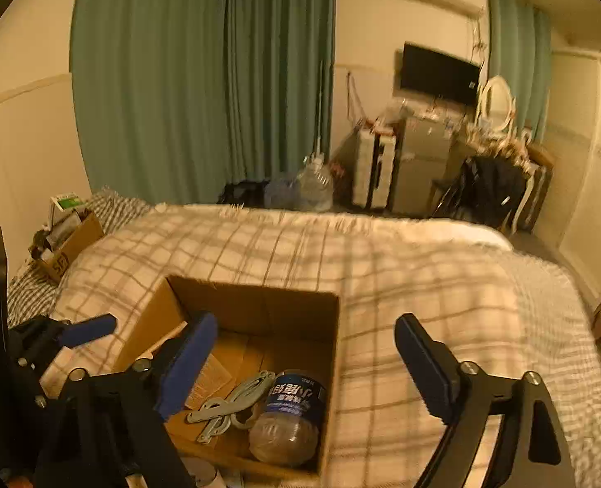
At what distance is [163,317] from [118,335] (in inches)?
3.88

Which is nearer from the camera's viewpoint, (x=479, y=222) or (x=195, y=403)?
(x=195, y=403)

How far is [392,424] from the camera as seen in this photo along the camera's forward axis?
0.211 metres

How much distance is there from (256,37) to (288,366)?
2398mm

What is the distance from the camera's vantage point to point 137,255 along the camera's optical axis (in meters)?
0.404

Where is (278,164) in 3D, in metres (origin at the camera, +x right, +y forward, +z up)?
(-0.214, 2.319, 0.747)

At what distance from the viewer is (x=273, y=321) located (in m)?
0.305

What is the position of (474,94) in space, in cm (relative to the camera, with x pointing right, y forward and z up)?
(153.0, 155.9, 132.5)

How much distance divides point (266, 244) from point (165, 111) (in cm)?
126.4

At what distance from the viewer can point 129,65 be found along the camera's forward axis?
76.7 centimetres

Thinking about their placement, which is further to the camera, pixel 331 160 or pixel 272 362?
pixel 331 160

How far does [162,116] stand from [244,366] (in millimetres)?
1429

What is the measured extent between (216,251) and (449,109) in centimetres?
227.8

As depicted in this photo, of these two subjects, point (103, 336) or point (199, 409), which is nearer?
point (103, 336)

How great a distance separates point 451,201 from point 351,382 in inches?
48.73

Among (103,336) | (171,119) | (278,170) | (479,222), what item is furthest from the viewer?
(278,170)

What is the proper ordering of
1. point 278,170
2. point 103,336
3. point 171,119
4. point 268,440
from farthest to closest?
point 278,170 → point 171,119 → point 268,440 → point 103,336

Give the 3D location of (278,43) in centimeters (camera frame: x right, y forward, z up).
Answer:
(-20.1, 168.2, 172.3)

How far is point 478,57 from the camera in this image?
54.26 inches

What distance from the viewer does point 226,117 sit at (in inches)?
80.44

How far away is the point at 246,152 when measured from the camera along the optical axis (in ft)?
7.438

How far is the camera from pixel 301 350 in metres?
0.314

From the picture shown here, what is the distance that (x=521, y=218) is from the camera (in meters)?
1.752
